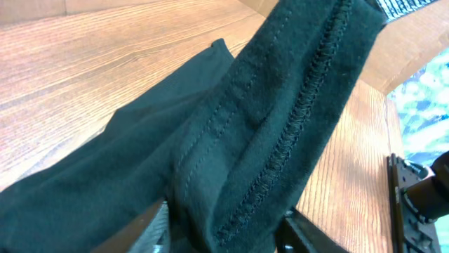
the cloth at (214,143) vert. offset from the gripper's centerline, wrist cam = 2.7cm up
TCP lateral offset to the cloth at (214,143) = 0.3cm left
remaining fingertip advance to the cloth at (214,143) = 0.8cm
